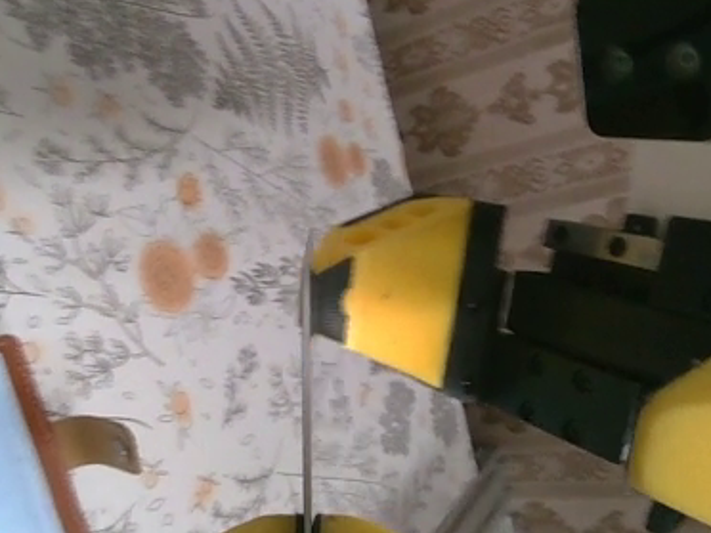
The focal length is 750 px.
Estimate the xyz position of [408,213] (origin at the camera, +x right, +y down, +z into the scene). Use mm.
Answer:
(15, -16, 222)

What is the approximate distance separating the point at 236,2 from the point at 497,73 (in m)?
0.303

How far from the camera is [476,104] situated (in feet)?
2.360

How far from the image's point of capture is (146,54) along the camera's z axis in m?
0.400

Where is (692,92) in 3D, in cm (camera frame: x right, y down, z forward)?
(8.1, -4.2, 18.7)

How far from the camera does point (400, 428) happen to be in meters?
0.584

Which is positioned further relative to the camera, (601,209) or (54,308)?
(601,209)

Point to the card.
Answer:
[308, 415]

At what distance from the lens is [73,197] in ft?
1.106

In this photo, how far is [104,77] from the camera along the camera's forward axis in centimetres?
36.8

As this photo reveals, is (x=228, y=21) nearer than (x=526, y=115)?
Yes

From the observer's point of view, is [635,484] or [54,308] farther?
[54,308]

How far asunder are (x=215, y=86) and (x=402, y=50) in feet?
1.103

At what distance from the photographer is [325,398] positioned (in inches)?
19.61

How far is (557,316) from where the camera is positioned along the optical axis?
0.225 metres

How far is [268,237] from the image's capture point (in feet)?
1.548

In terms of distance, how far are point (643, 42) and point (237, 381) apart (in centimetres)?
29.1

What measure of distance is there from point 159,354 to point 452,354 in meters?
0.189
